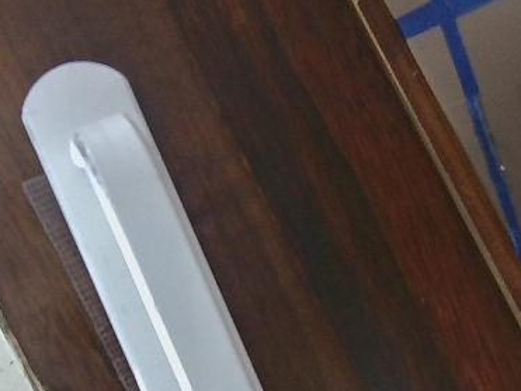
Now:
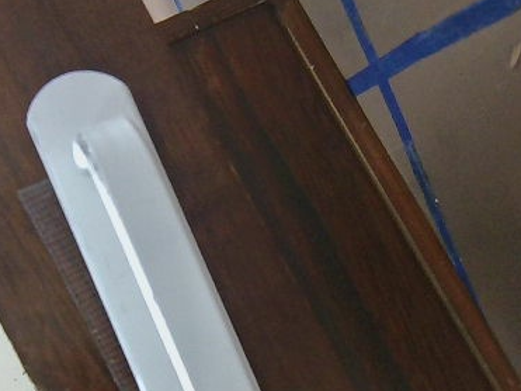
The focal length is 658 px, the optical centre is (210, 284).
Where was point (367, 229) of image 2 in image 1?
[415, 199]
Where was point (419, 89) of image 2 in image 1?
[497, 32]
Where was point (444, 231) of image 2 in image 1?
[505, 202]
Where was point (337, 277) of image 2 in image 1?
[380, 254]
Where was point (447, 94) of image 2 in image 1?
out of view
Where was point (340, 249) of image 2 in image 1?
[384, 221]
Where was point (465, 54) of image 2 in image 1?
out of view
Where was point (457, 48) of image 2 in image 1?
out of view
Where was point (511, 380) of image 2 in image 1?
out of view
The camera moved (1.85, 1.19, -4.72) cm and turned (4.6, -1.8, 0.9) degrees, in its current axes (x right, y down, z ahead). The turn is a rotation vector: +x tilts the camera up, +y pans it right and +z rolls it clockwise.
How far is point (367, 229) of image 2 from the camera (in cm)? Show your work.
In image 1: (415, 199)
Lens distortion: small
With the camera's turn undone = (415, 199) rotated by (-4.6, 1.8, -0.9) degrees = (435, 248)
Disparity in x = 435 - 367 = 68 px
Pixels from centre = 435 - 210 = 225 px
Depth = (focal length * move right - pixels from centre * move ahead) / disparity = (658 * 1.85 - 225 * (-4.72)) / 68 = (1217.3 - (-1062)) / 68 = 2279.3 / 68 = 33.5 cm
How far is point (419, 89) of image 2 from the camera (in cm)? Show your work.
In image 1: (497, 32)
Lens distortion: small
With the camera's turn undone = (497, 32) rotated by (-4.6, 1.8, -0.9) degrees = (510, 83)
Disparity in x = 510 - 419 = 91 px
Pixels from centre = 510 - 210 = 300 px
Depth = (focal length * move right - pixels from centre * move ahead) / disparity = (658 * 1.85 - 300 * (-4.72)) / 91 = (1217.3 - (-1416)) / 91 = 2633.3 / 91 = 28.9 cm
